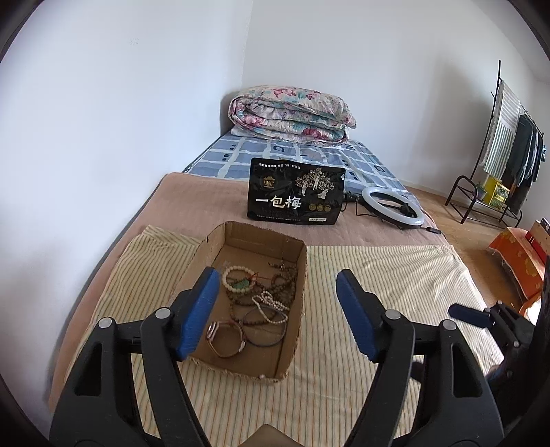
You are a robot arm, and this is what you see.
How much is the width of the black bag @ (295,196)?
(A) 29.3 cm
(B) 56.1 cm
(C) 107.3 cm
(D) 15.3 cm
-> (D) 15.3 cm
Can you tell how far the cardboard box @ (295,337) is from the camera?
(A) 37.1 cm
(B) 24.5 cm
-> (B) 24.5 cm
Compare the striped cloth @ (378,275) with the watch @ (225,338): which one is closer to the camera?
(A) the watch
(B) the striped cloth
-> (A) the watch
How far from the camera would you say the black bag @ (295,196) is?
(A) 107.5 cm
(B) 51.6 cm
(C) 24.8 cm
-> (B) 51.6 cm
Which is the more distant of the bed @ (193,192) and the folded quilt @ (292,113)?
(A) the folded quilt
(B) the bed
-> (A) the folded quilt
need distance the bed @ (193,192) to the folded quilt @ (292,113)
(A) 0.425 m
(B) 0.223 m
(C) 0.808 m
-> (C) 0.808 m
